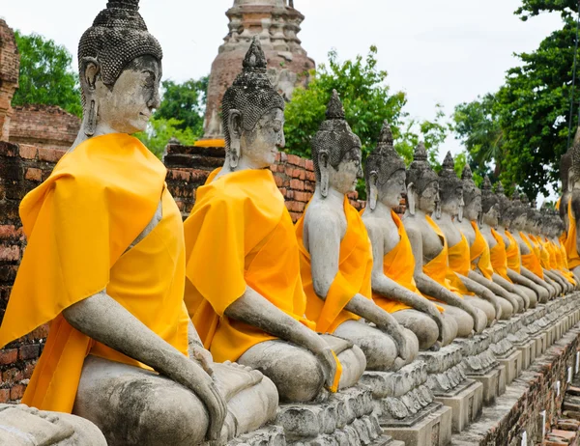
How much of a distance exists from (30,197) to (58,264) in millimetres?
255

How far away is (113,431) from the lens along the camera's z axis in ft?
10.3

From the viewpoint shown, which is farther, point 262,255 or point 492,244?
point 492,244

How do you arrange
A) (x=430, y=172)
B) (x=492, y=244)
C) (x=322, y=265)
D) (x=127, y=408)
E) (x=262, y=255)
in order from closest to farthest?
(x=127, y=408), (x=262, y=255), (x=322, y=265), (x=430, y=172), (x=492, y=244)

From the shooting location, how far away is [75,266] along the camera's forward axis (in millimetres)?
3154

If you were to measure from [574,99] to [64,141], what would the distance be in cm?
1068

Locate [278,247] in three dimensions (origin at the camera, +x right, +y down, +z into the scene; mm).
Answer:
(-48, 106, 4625)

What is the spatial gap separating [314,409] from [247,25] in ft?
80.6

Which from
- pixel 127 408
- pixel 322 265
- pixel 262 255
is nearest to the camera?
pixel 127 408

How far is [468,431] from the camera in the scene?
6848mm

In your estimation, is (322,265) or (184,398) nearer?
(184,398)

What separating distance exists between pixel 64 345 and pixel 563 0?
21000 millimetres

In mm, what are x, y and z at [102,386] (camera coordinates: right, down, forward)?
(-558, 488, 3203)

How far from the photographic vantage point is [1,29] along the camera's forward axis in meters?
14.1

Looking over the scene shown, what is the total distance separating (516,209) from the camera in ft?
46.3

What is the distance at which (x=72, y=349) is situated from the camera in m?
3.26

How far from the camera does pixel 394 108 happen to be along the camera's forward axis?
52.0ft

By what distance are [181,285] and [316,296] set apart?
6.87 ft

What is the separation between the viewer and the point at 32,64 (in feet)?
117

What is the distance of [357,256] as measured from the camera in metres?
5.67

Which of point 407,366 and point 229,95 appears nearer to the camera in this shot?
point 229,95

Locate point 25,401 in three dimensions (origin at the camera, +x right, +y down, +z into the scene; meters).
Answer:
(-0.81, 0.55, 3.30)

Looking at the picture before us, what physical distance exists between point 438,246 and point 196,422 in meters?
5.06
